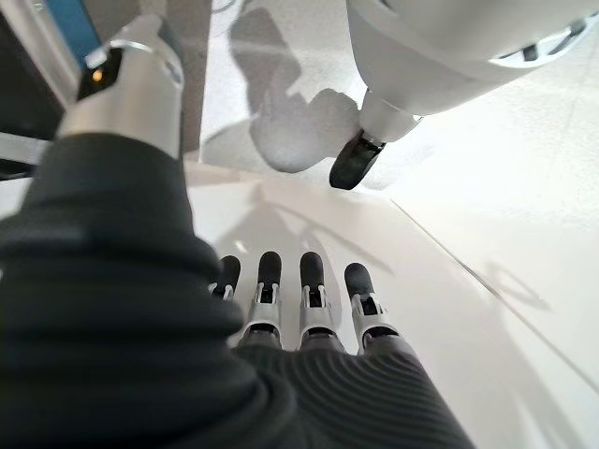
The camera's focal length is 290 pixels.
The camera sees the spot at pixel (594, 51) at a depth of 46.5 centimetres.
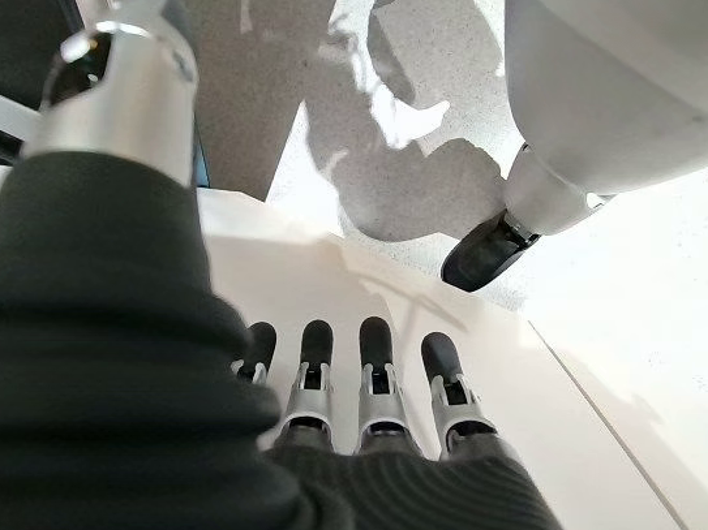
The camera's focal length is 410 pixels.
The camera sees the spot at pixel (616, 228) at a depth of 55.3 centimetres.
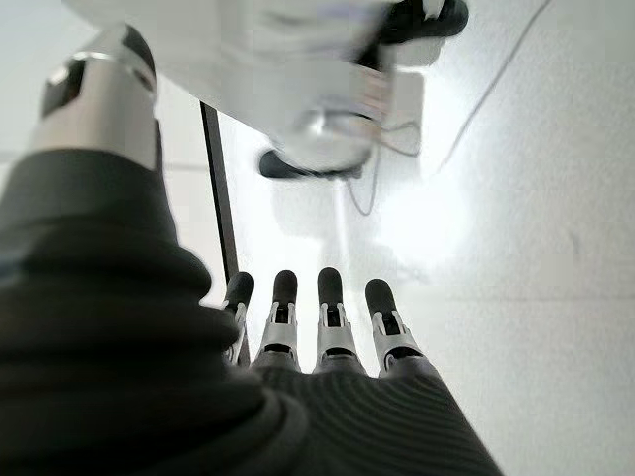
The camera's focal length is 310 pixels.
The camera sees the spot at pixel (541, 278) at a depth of 56.6 centimetres.
